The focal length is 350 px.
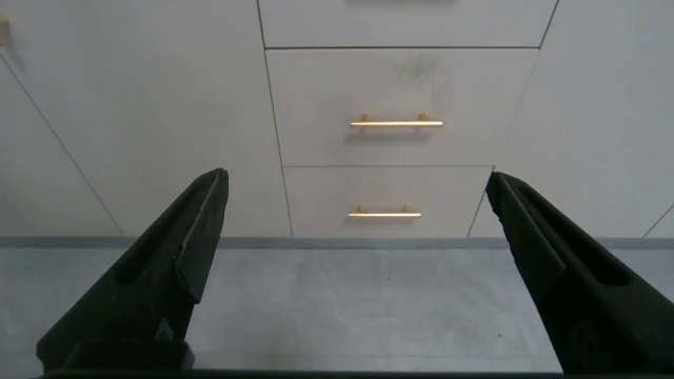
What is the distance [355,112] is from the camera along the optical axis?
1.918 ft

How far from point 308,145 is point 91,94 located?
36.6cm

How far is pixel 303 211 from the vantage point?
2.508ft

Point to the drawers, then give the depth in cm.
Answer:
(395,105), 57.7 cm

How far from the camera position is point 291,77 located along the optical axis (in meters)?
0.54

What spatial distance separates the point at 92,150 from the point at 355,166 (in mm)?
501

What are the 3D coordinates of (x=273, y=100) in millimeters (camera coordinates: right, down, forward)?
(-101, -144, 562)

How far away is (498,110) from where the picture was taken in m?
0.58

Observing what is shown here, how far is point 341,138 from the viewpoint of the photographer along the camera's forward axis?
2.048 ft

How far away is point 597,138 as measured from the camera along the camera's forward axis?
625 mm

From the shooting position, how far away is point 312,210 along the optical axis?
76.1 centimetres

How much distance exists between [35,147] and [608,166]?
3.643ft

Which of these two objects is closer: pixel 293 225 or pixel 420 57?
pixel 420 57

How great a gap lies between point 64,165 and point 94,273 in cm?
30.8

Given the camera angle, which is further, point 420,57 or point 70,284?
point 70,284

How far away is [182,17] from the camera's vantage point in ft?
1.53

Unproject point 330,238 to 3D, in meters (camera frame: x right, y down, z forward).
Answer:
(-0.012, 0.121, 0.837)

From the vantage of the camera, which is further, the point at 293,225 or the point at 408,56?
the point at 293,225
